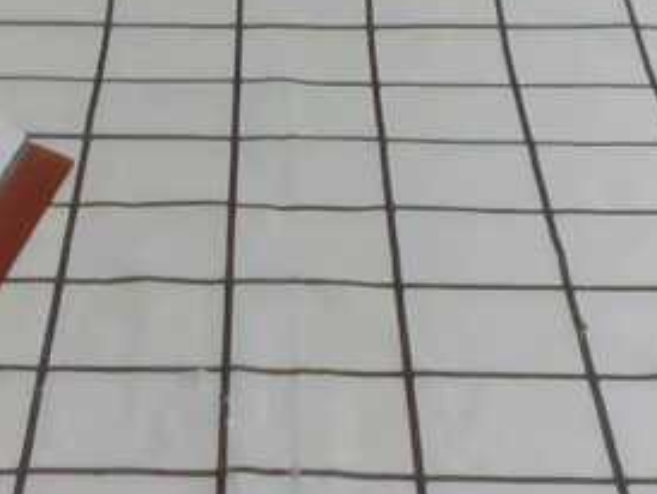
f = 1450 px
1. What's the z-distance of the surface at column 651, row 22 from the camera? A rough figure will do. Tell me briefly.
Depth: 0.54 m.
2. Has the surface at column 41, row 425 got more than 0.2 m of space between it and the camera? Yes or no?
Yes
3. What is the true 3D distance from the surface at column 651, row 22 to the surface at column 521, row 291? A rough figure will do. Tell me briefly.
Roughly 0.17 m.
4. How far off is the surface at column 322, row 317 from whoever took this picture? A rough figure will do. Tell me briefly.
Approximately 0.40 m.
5. Distance to the surface at column 396, row 159 exceeds distance to the surface at column 615, row 418 by how much? A rough figure will do. Tell me briefly.
Just about 0.09 m.
6. What's the range from the camera to the surface at column 521, row 291? A rough figure will do. Tell me briefly.
Roughly 0.41 m.
7. how far away is the surface at column 547, row 5 from the camera in this shot
A rough figure will do. Answer in a sentence.
I'd say 0.55 m.
